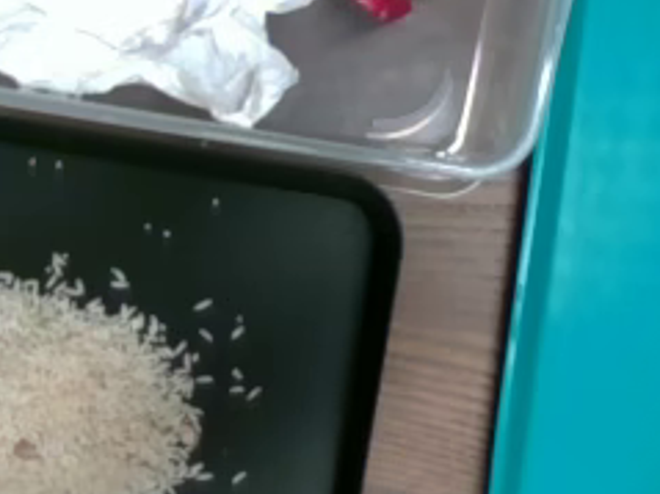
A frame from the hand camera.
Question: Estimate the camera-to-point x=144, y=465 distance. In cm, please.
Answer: Around 38.5 cm

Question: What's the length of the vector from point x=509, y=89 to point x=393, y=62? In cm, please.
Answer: Around 4.9 cm

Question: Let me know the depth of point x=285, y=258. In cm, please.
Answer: Around 38.1 cm

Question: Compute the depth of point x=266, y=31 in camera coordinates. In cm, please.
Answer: Around 37.2 cm

